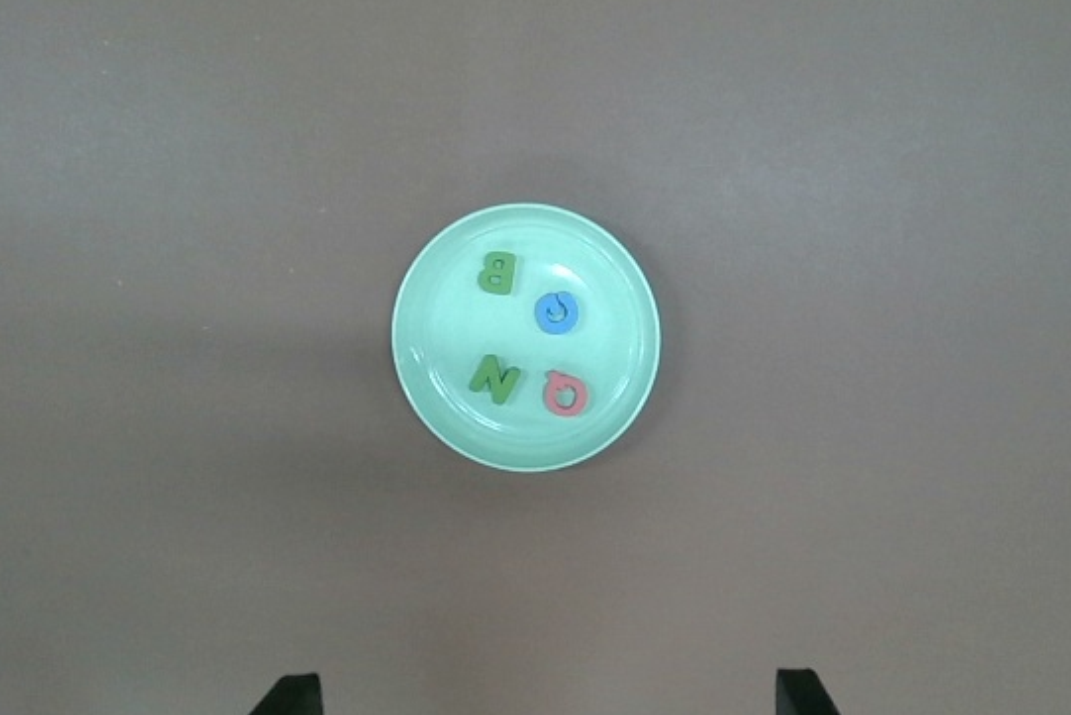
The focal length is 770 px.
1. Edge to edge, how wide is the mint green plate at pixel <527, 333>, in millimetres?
Roughly 196 millimetres.
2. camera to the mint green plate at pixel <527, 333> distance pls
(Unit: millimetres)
Roughly 585 millimetres.
